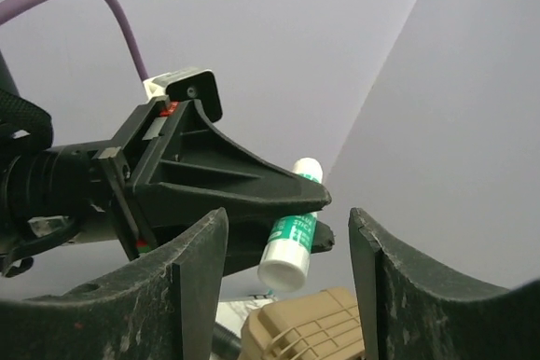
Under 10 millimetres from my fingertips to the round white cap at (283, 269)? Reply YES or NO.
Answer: NO
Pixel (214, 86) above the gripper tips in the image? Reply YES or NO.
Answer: YES
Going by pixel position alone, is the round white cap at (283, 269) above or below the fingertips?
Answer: below
